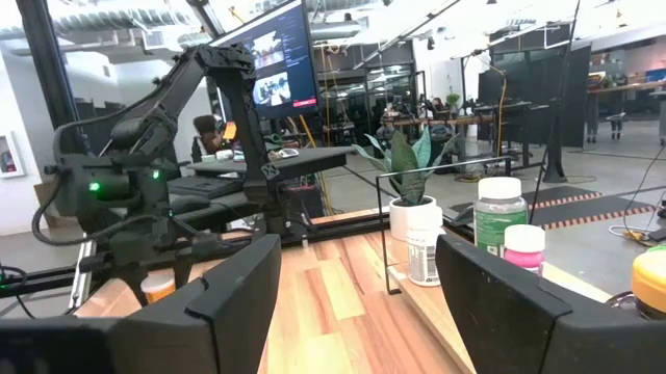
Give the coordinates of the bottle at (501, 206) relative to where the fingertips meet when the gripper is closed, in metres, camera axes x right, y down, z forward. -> (0.200, 0.004, 0.304)
